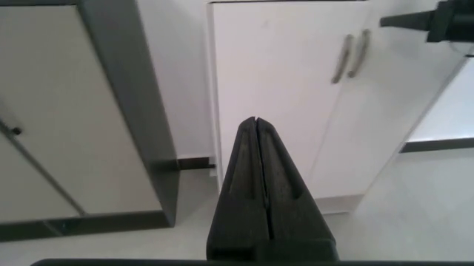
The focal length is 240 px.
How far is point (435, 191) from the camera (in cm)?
113.0
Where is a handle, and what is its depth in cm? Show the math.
Position in the image: (352, 73)
Endpoints: (353, 76), (369, 30)
Size in pixels = √((369 − 353)² + (76 − 30)²) = 49 px
Physical size ≈ 9.8 cm
Distance = focal length × physical size ÷ size in pixels = 240 × 9.8 ÷ 49 = 48.0 cm
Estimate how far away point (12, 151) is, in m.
0.600
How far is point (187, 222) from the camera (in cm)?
102.1
